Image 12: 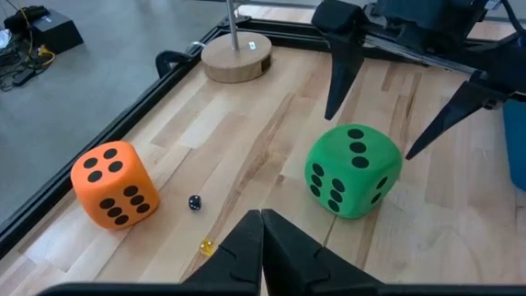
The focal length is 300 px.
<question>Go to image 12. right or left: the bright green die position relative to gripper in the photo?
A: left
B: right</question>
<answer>B: right</answer>
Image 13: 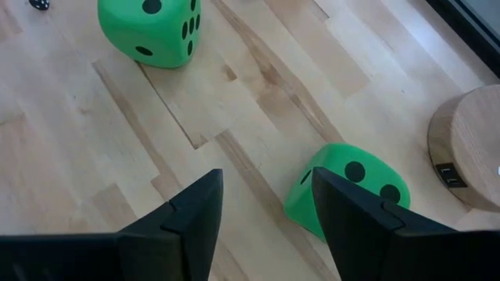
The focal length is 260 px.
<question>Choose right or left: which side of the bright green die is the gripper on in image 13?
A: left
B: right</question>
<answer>B: right</answer>
